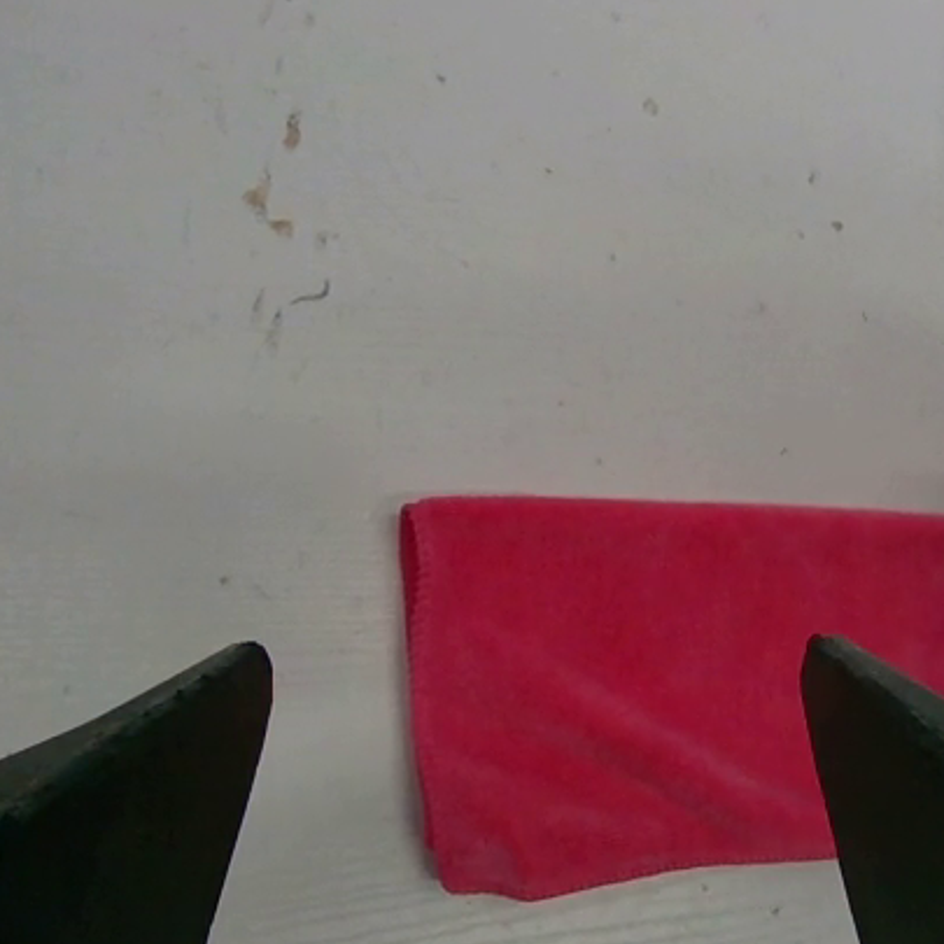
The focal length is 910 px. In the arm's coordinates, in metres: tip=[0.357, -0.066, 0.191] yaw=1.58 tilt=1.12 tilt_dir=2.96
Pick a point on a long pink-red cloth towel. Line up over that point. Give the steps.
Long pink-red cloth towel: at (607, 646)
Where the gripper would land: (367, 693)
Gap right in the image ≈ 0.087 m
Gap up in the image ≈ 0.018 m
Image right, in the arm's axes = (cos(yaw), sin(yaw)) = (cos(1.58), sin(1.58)) = (-0.009, 1.000)
Image up, in the arm's axes = (-sin(yaw), cos(yaw)) = (-1.000, -0.009)
Move = gap right * image right + gap up * image up = 0.087 * (-0.009, 1.000) + 0.018 * (-1.000, -0.009) = (-0.019, 0.087) m
Goal = tip + move = (0.357, -0.066) + (-0.019, 0.087) = (0.338, 0.021) m
Distance to move = sqrt((-0.019)^2 + 0.087^2) = 0.089 m
Lined up already (within 0.02 m)? 0.089 >= 0.02, so no
